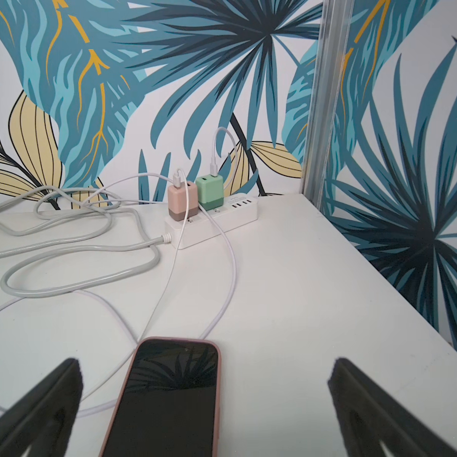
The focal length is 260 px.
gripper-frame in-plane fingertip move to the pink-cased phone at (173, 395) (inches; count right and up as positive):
[-1, -4]
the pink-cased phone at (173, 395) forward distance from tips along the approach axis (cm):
6
